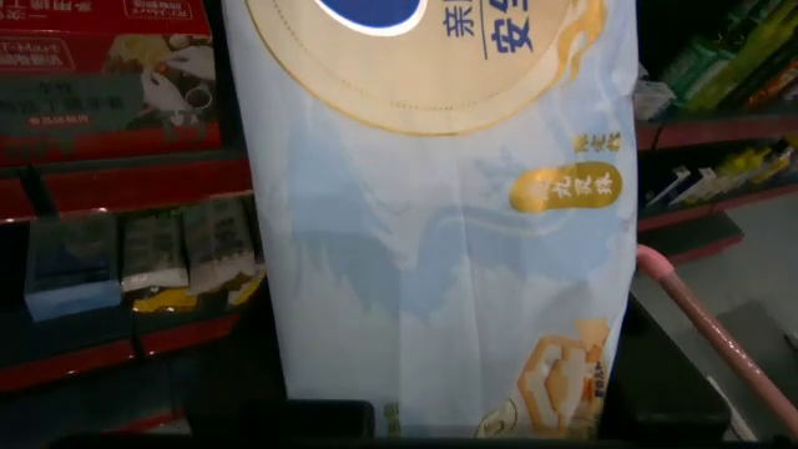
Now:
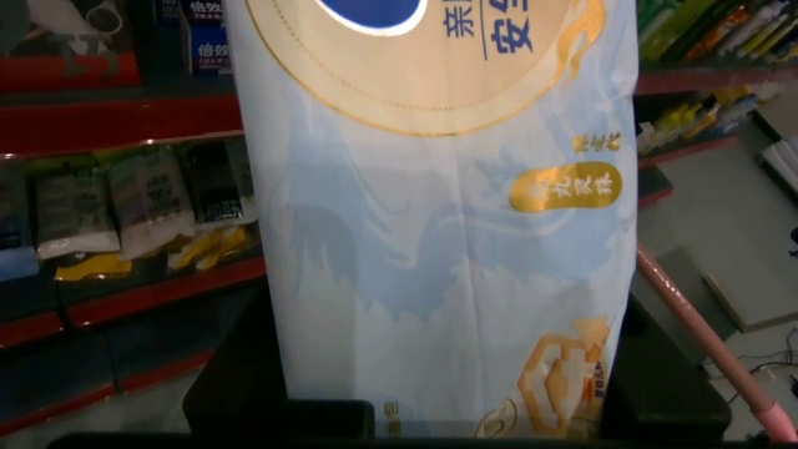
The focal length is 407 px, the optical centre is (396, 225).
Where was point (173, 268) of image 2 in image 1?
[233, 304]
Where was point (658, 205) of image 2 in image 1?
[725, 252]
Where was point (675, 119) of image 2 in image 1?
[740, 164]
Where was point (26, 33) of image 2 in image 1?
[139, 111]
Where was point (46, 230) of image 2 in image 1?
[129, 265]
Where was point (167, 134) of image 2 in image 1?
[240, 189]
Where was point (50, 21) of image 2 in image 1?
[158, 101]
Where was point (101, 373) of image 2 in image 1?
[161, 400]
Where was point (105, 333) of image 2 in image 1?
[167, 361]
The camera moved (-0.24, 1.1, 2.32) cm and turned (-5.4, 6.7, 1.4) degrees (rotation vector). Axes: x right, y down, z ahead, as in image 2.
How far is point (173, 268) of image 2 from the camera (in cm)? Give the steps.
Same point in image 1: (233, 304)
Lens distortion: small
With the camera's turn undone = (233, 304) rotated by (5.4, -6.7, -1.4) degrees = (179, 273)
Disparity in x = 179 - 173 = 6 px, too small to triangulate
Depth by eye: about 64.7 cm
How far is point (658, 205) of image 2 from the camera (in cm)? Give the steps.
Same point in image 1: (725, 252)
Lens distortion: small
With the camera's turn undone = (725, 252) rotated by (5.4, -6.7, -1.4) degrees = (653, 206)
Disparity in x = 653 - 658 = -5 px, too small to triangulate
Depth by eye: about 191.2 cm
